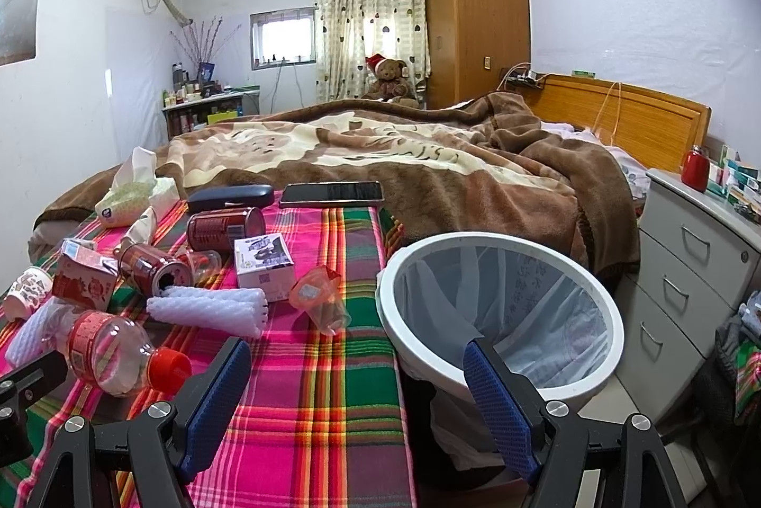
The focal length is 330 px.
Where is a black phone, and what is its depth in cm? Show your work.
Location: (307, 195)
Opposite edges: (281, 196), (382, 194)
Span in the image = sqrt((382 - 281)^2 + (196 - 194)^2) = 101 px
Actual span: about 15.6 cm
Distance from the camera = focal length * actual span / span in the image = 330 * 15.6 / 101 = 51.0 cm
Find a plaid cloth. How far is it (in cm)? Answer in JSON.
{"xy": [304, 501], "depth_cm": 13.7}
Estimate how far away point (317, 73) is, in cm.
237.7
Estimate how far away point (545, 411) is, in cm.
6.8
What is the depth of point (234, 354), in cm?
10.1
